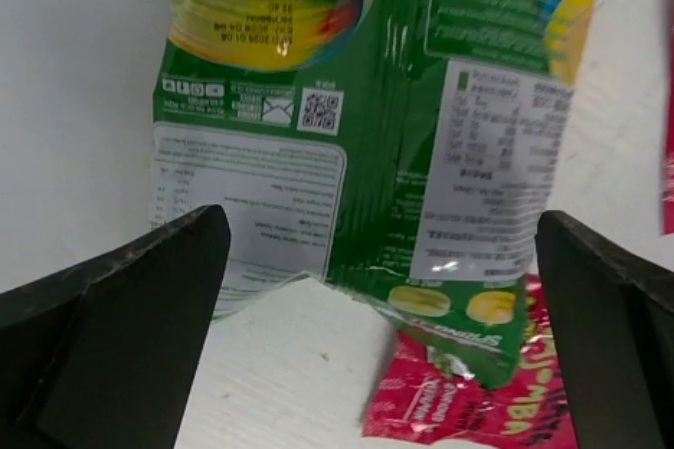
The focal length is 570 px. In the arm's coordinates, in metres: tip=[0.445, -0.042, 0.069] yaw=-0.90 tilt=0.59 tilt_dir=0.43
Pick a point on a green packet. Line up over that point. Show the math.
Green packet: at (379, 19)
Going straight down, the gripper lands at: (378, 217)
Offset right in the picture ~ 0.003 m
Offset up in the picture ~ 0.050 m
Picture right, in the arm's axes = (cos(yaw), sin(yaw)) = (cos(-0.90), sin(-0.90)) = (0.622, -0.783)
Picture up, in the arm's axes = (-sin(yaw), cos(yaw)) = (0.783, 0.622)
Move = offset right * picture right + offset up * picture up = 0.003 * (0.622, -0.783) + 0.050 * (0.783, 0.622) = (0.041, 0.029) m
New position = tip + move = (0.445, -0.042) + (0.041, 0.029) = (0.486, -0.013) m
Distance to move = sqrt(0.041**2 + 0.029**2) = 0.050 m
Already lined up (within 0.02 m)? 0.050 >= 0.02, so no
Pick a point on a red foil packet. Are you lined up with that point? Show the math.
Red foil packet: at (421, 405)
Going straight down, the gripper lands at: (378, 217)
Offset right in the picture ~ 0.020 m
Offset up in the picture ~ -0.103 m
Picture right, in the arm's axes = (cos(yaw), sin(yaw)) = (cos(-0.90), sin(-0.90)) = (0.622, -0.783)
Picture up, in the arm's axes = (-sin(yaw), cos(yaw)) = (0.783, 0.622)
Move = offset right * picture right + offset up * picture up = 0.020 * (0.622, -0.783) + (-0.103) * (0.783, 0.622) = (-0.068, -0.080) m
New position = tip + move = (0.445, -0.042) + (-0.068, -0.080) = (0.377, -0.122) m
Distance to move = sqrt((-0.068)**2 + (-0.080)**2) = 0.105 m
Lined up (within 0.02 m)? 0.105 >= 0.02, so no
